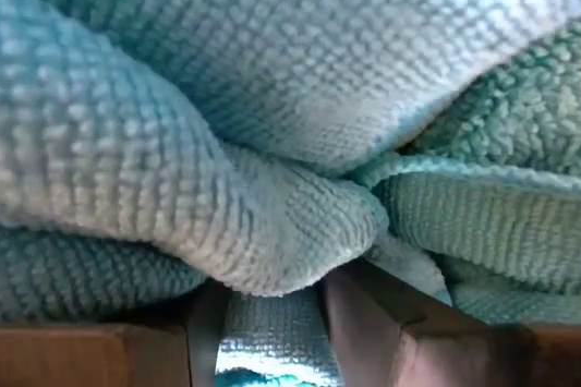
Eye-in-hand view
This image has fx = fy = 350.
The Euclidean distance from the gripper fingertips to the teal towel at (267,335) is 0.027 metres.
